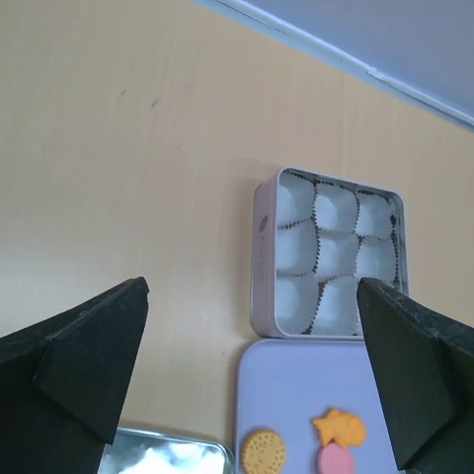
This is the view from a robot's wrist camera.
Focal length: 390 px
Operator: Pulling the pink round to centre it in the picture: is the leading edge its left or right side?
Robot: Left
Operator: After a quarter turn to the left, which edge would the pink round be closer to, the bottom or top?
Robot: Top
